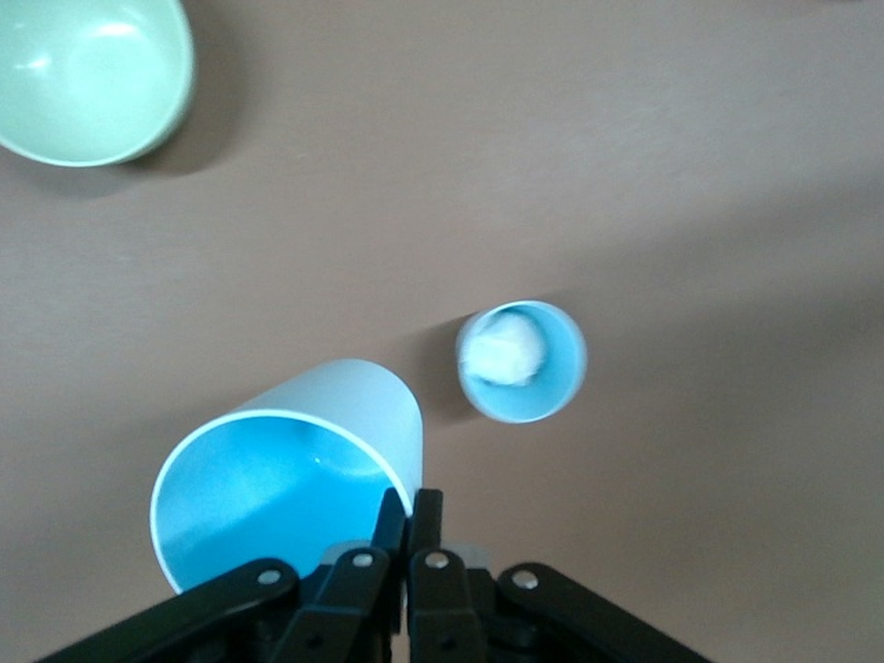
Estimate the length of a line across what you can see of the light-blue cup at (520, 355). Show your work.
Physical size ≈ 8.3 cm
Edges: (508, 304), (537, 420)
Size in the image = sqrt((537 - 508)^2 + (420 - 304)^2) = 120 px
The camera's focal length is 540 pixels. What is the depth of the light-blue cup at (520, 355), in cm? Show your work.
Distance from the camera = focal length * physical size / size in the image = 540 * 8.3 / 120 = 37.4 cm
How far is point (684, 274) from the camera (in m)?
0.425
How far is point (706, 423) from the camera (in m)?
0.444
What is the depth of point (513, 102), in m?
0.392
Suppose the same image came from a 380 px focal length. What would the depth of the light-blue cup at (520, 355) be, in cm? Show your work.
Distance from the camera = focal length * physical size / size in the image = 380 * 8.3 / 120 = 26.3 cm
